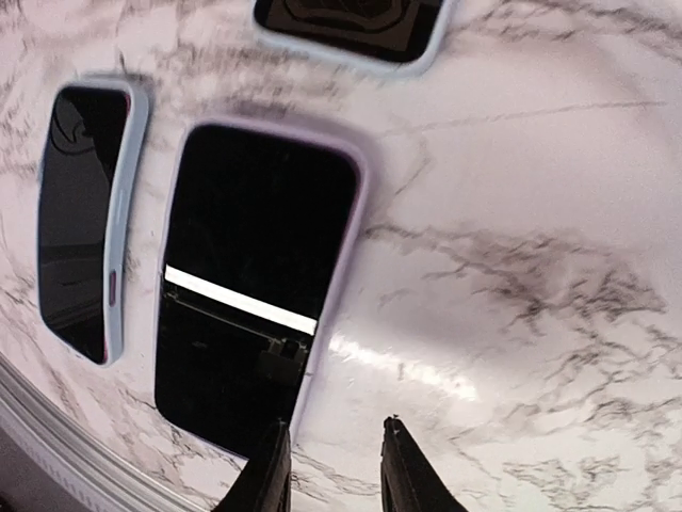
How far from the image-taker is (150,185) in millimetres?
157

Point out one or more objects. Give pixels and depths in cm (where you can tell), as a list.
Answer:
- light blue case (126, 213): 15.6 cm
- pale lilac case (357, 228)

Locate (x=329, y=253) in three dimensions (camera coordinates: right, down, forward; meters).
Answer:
(-0.001, 0.000, 0.127)

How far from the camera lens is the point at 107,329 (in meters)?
0.163

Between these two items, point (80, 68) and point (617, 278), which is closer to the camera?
point (617, 278)

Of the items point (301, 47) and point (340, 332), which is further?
point (340, 332)

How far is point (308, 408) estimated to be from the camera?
155mm

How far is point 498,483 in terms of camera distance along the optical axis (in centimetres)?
14.0

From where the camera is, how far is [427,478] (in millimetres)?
67

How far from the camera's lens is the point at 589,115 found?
109 millimetres

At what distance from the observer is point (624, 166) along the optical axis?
109 mm

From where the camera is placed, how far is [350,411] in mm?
151

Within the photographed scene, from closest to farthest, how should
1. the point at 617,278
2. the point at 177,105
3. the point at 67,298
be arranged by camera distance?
the point at 617,278 → the point at 177,105 → the point at 67,298

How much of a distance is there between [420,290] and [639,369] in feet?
0.363

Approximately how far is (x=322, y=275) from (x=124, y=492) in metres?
0.253

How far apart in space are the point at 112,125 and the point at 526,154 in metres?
0.175

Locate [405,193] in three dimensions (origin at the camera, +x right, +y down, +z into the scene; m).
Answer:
(0.027, -0.022, 0.131)

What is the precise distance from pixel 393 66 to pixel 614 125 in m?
0.089
